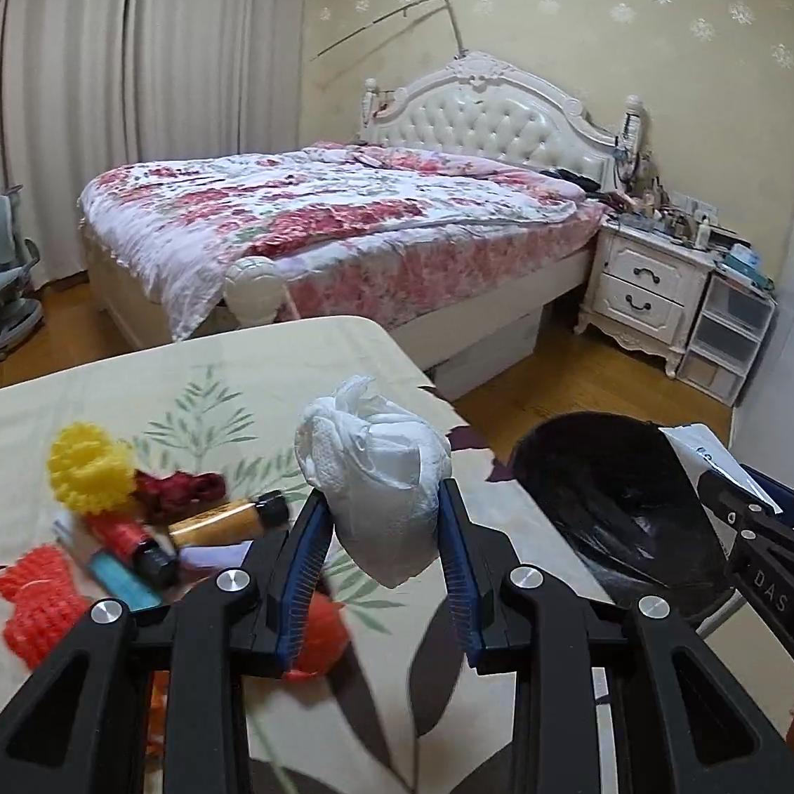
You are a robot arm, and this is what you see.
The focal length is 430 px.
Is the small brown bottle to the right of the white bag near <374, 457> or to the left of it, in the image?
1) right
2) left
2) left
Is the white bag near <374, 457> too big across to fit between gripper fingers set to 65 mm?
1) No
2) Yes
1) No
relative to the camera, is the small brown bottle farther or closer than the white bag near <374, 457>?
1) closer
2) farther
2) farther
